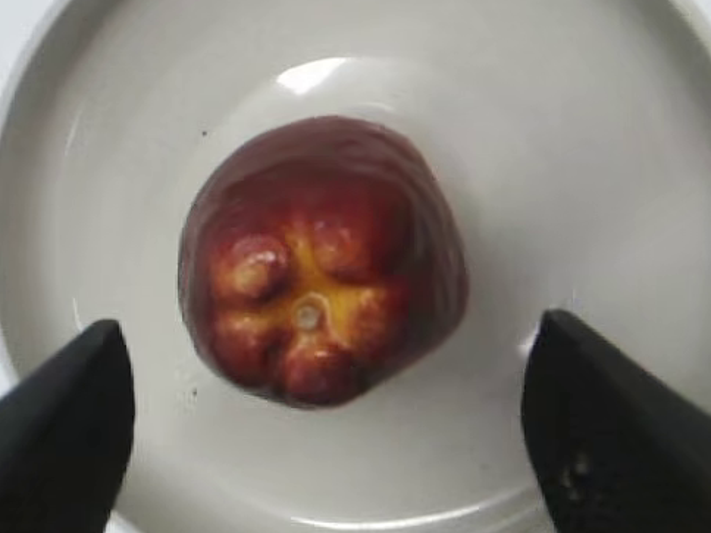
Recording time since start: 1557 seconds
[request] Check if the surface at [664, 93] is closer to camera than the apple at [320, 259].
[reply] no
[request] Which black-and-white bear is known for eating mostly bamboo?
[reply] The giant panda
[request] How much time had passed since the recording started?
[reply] 1557 seconds had passed since the recording started.
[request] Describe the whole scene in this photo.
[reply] A shiny, dark red, fruit-like object with a lumpy, yellowish end sits on a pale, glossy plate. Two dark, blurry gripper fingers reach in from the lower left and lower right.
[request] Judging from the image, how far is the plate at [632, 119] from the apple at [320, 259]?
[reply] Just about 111 mm.
[request] I'm wondering how far the surface at [605, 403] is from the surface at [664, 93].
[reply] approx 140 mm
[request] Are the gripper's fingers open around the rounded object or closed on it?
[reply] Open, not touching it
[request] Please report the distance between the lens and the surface at [169, 201].
[reply] Maybe 233 mm.
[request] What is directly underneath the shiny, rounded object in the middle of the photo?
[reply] A pale plate
